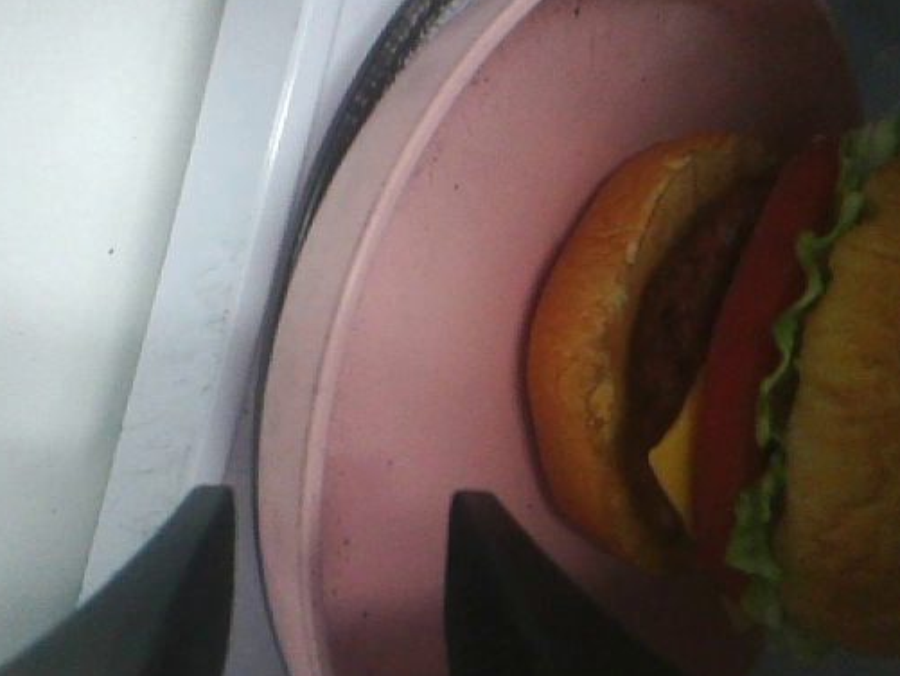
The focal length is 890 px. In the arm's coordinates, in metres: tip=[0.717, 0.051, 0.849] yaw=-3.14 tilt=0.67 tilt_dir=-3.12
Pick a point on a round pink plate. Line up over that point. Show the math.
Round pink plate: at (460, 245)
Spot straight below the gripper: (295, 509)
Gap right in the picture: about 0.060 m
Gap up in the picture: about 0.024 m
Picture right, in the arm's axes = (cos(yaw), sin(yaw)) = (cos(-3.14), sin(-3.14)) = (-1.000, -0.002)
Picture up, in the arm's axes = (-sin(yaw), cos(yaw)) = (0.002, -1.000)
Move = gap right * picture right + gap up * picture up = 0.060 * (-1.000, -0.002) + 0.024 * (0.002, -1.000) = (-0.060, -0.024) m
New position = tip + move = (0.717, 0.051) + (-0.060, -0.024) = (0.657, 0.027) m
Distance to move = sqrt((-0.060)^2 + (-0.024)^2) = 0.065 m
Lined up already (within 0.02 m)? 0.065 >= 0.02, so no
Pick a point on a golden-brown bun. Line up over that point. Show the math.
Golden-brown bun: at (864, 416)
Spot straight below the gripper: (295, 509)
Gap right in the picture: about 0.071 m
Gap up in the picture: about 0.012 m
Picture right, in the arm's axes = (cos(yaw), sin(yaw)) = (cos(-3.14), sin(-3.14)) = (-1.000, -0.002)
Picture up, in the arm's axes = (-sin(yaw), cos(yaw)) = (0.002, -1.000)
Move = gap right * picture right + gap up * picture up = 0.071 * (-1.000, -0.002) + 0.012 * (0.002, -1.000) = (-0.071, -0.012) m
New position = tip + move = (0.717, 0.051) + (-0.071, -0.012) = (0.646, 0.039) m
Distance to move = sqrt((-0.071)^2 + (-0.012)^2) = 0.072 m
Lined up already (within 0.02 m)? 0.072 >= 0.02, so no
